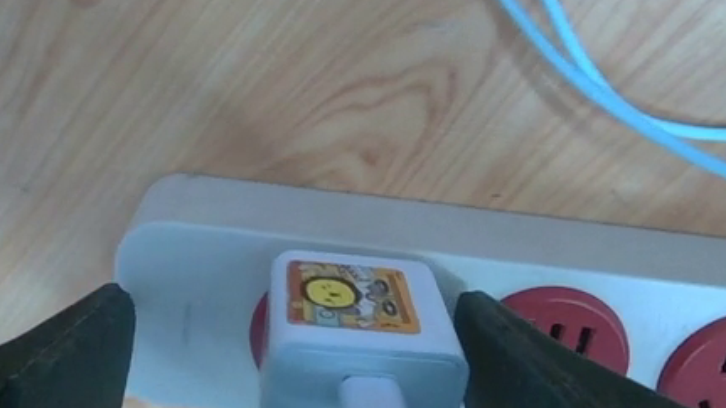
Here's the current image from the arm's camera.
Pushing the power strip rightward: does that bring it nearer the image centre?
no
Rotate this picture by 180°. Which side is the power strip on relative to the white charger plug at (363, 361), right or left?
left
